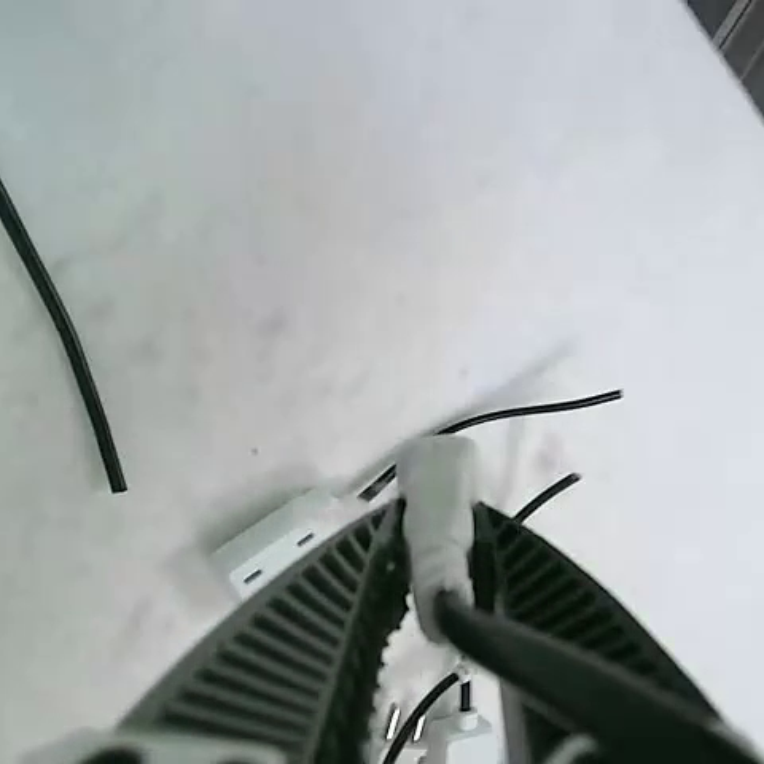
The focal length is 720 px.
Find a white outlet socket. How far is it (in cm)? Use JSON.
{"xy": [288, 543], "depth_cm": 29.1}
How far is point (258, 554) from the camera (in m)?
0.286
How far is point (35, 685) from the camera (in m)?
0.252
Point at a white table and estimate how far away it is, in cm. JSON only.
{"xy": [362, 191], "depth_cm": 29.3}
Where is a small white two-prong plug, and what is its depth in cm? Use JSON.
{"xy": [436, 516], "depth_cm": 11.7}
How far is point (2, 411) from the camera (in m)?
0.238
